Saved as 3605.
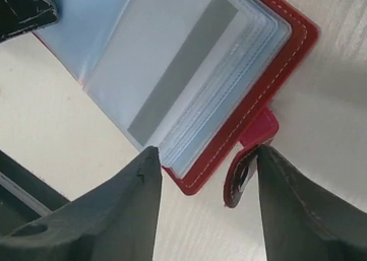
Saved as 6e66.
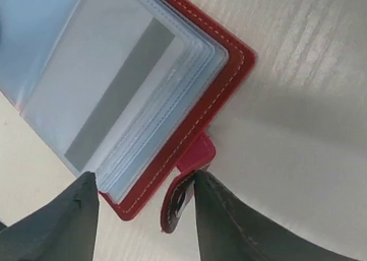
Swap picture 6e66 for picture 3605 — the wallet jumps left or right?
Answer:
right
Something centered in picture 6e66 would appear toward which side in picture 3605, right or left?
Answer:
right
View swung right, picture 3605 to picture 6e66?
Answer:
yes
